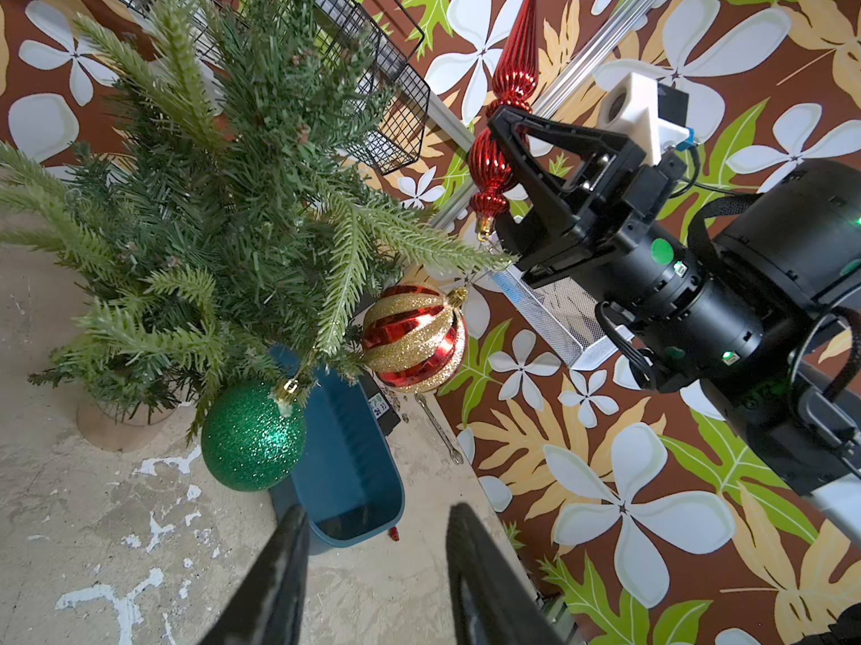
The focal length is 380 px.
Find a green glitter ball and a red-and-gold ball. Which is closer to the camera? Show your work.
Green glitter ball: at (249, 442), depth ≈ 19.3 cm
Red-and-gold ball: at (413, 323), depth ≈ 24.1 cm
Depths: 19.3 < 24.1
Closer: green glitter ball
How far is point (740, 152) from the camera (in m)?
0.592
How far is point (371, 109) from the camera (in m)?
0.251
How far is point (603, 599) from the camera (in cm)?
63.8
